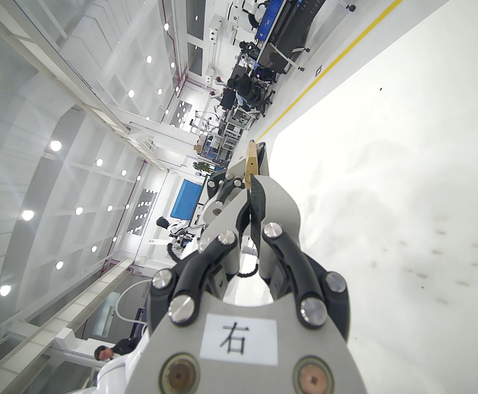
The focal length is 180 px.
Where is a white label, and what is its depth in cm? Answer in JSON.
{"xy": [229, 338], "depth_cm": 5.1}
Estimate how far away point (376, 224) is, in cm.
20.5
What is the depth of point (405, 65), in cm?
22.2
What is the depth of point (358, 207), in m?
0.236
